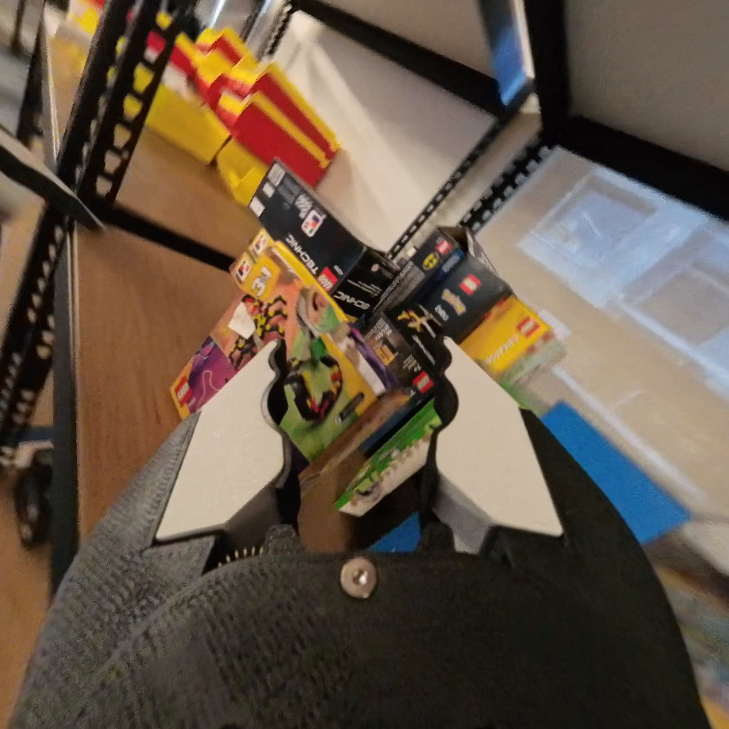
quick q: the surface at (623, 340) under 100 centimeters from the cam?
Yes.
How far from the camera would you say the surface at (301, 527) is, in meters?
0.261 meters.
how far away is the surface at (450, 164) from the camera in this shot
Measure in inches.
29.9 inches.
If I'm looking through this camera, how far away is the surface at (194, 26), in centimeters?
144.1 centimeters.
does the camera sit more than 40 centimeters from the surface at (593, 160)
Yes.
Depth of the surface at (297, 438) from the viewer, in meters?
0.185 meters.
